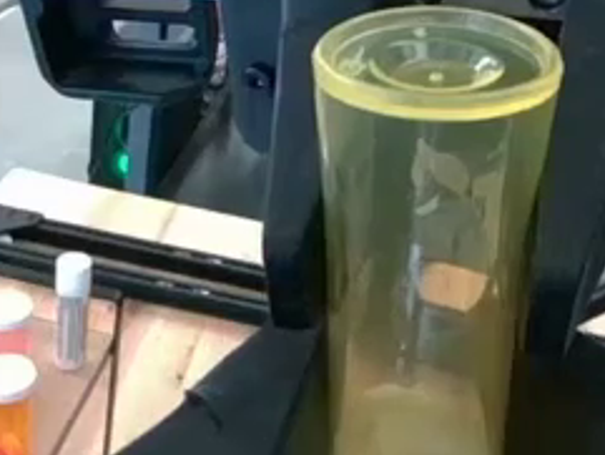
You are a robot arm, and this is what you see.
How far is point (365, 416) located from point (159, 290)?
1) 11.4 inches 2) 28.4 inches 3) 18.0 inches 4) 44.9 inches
2
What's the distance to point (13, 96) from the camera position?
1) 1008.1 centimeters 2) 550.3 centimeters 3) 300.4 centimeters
3
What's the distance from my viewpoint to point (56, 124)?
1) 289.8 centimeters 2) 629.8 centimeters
1
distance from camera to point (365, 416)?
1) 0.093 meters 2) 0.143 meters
1
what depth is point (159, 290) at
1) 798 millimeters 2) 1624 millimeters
1
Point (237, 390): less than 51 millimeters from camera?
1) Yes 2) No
2
